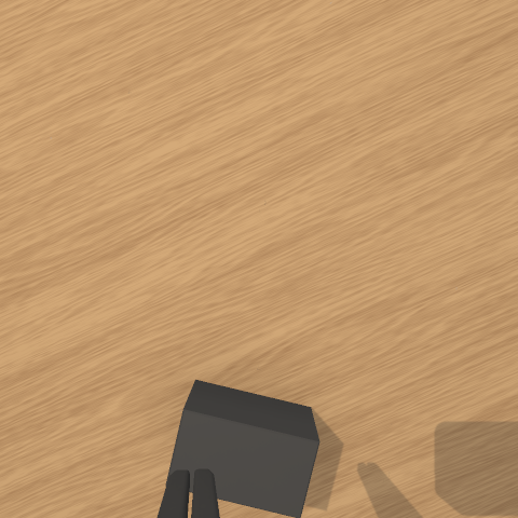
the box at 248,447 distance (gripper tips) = 0.154m.
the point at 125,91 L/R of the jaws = Left.
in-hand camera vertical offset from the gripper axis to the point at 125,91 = Up: 0.071m.
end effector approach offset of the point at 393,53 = 0.222m.
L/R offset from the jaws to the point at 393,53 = Right: 0.102m.
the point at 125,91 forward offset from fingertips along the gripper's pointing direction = 0.227m.
